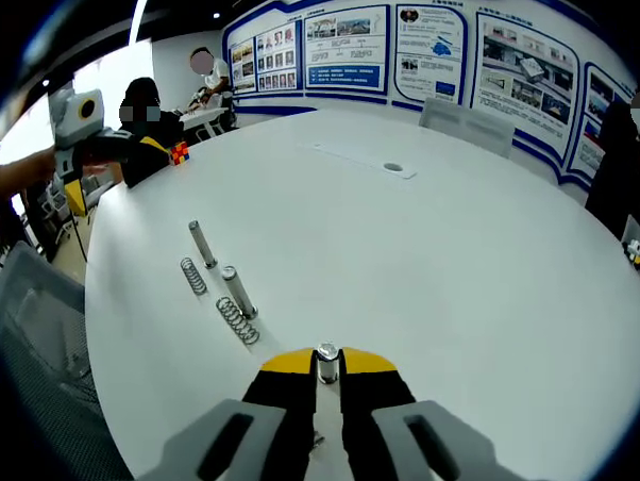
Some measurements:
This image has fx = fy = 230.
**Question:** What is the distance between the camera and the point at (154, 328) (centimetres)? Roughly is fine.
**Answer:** about 17 centimetres

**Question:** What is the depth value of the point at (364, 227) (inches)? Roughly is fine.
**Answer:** about 11 inches

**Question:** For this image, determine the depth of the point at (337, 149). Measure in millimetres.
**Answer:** about 519 millimetres

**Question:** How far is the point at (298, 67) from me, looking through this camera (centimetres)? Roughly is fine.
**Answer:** about 234 centimetres

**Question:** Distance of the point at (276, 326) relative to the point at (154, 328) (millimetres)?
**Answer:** about 133 millimetres

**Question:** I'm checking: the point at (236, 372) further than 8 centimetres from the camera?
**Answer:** yes

